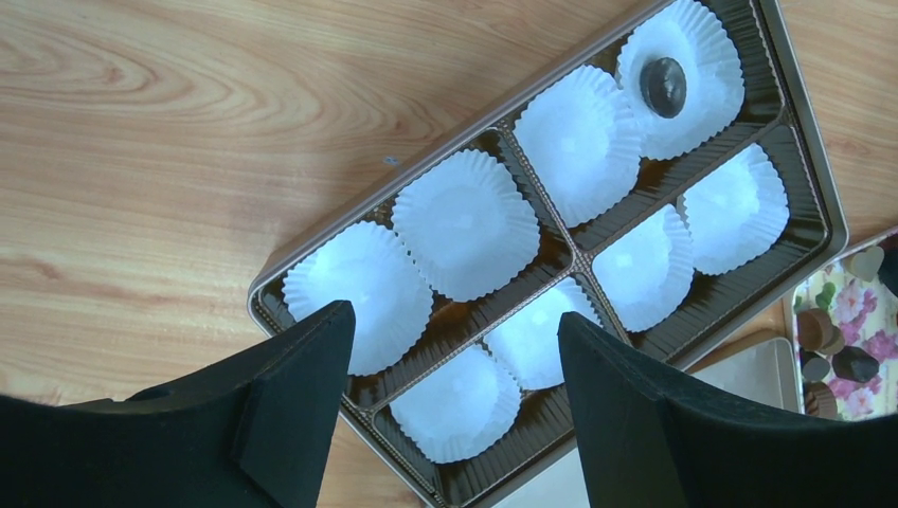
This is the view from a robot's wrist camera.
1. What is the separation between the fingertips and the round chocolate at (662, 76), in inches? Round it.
9 in
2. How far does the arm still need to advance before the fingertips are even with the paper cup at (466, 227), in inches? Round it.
5 in
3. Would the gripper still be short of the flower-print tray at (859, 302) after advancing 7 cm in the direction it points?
Yes
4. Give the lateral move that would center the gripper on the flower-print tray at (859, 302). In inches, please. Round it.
Right: 13 in
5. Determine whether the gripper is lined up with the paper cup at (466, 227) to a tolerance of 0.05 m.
No
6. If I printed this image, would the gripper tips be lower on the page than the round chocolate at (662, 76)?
Yes
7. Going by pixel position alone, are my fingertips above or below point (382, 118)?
Below
